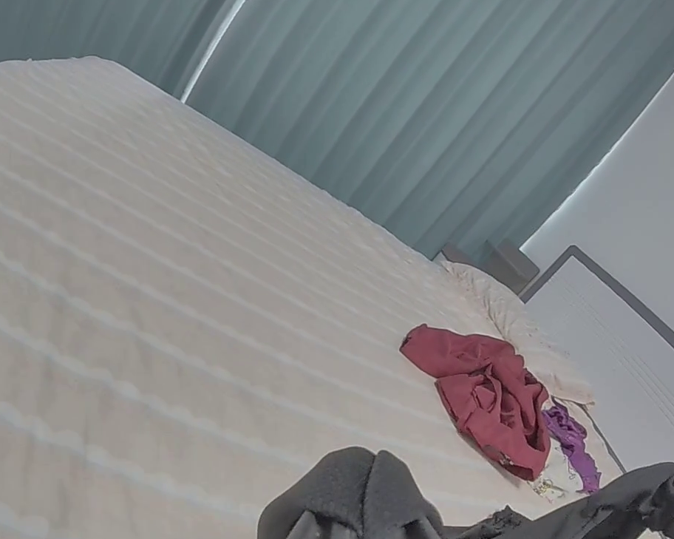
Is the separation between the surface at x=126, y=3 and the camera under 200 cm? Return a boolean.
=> True
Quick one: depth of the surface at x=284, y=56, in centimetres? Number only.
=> 143
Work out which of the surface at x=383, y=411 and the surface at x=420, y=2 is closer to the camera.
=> surface at x=383, y=411
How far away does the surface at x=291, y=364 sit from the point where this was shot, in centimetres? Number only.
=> 51
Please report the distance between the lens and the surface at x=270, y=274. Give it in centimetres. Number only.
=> 68
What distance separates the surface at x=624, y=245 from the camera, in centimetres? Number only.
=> 139
